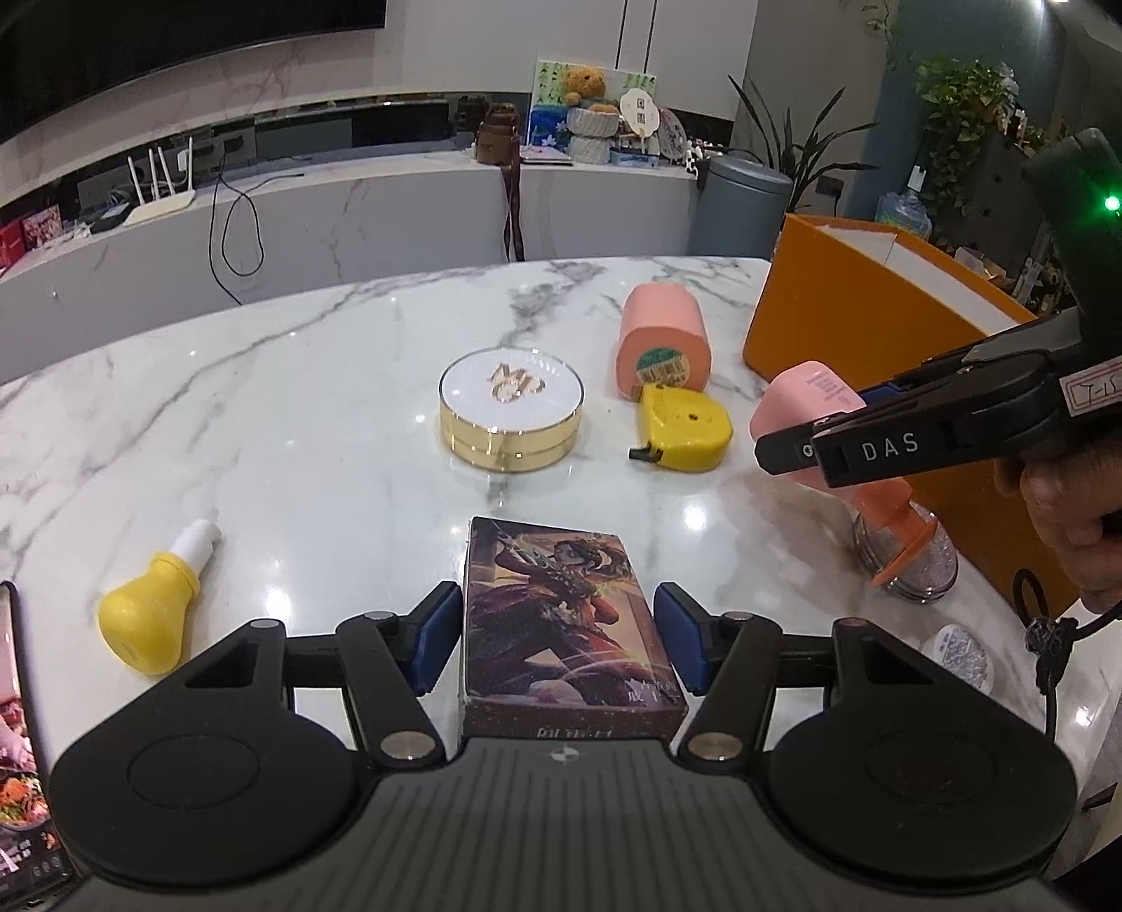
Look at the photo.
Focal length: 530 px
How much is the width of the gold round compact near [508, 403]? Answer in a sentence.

The width of the gold round compact near [508, 403] is 7.0 centimeters.

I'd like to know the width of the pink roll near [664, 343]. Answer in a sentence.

To fit around the pink roll near [664, 343], the fingers should spread 5.0 centimeters.

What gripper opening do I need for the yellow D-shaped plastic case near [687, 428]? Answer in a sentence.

Edge to edge, the yellow D-shaped plastic case near [687, 428] spans 5.0 centimeters.

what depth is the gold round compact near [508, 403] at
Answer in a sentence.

The gold round compact near [508, 403] sits 25.8 centimeters from the camera.

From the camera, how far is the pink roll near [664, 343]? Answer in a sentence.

The depth at the pink roll near [664, 343] is 28.7 centimeters.

